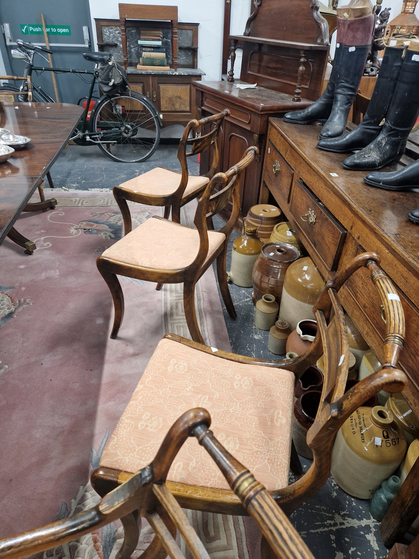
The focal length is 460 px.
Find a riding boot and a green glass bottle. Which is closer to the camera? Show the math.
Riding boot: at (328, 92), depth ≈ 195.6 cm
Green glass bottle: at (383, 497), depth ≈ 135.9 cm
Depths: 135.9 < 195.6
Closer: green glass bottle
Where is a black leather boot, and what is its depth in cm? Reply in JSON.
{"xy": [373, 109], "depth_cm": 154.1}
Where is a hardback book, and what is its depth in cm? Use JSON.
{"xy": [153, 67], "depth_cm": 391.9}
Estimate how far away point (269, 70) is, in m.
2.64
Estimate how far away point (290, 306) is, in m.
1.87
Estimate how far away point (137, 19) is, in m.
3.80
